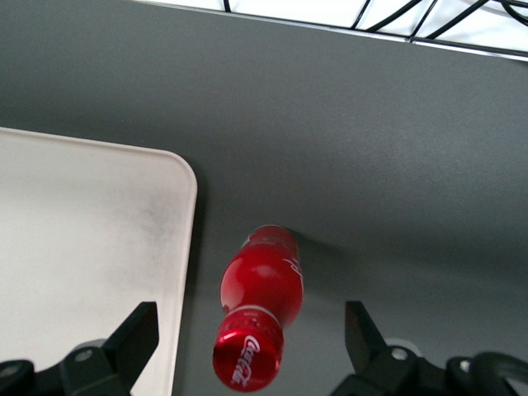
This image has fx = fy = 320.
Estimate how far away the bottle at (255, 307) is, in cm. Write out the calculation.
Actual size: about 4.1 cm
Edges: (222, 304), (297, 312)
Size in pixels = sqrt((297 - 222)^2 + (312 - 304)^2) = 75 px
Distance from the camera = focal length * actual size / size in pixels = 320 * 4.1 / 75 = 17.5 cm
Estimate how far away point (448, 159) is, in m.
0.29
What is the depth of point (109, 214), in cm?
30.5
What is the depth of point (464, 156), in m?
0.29
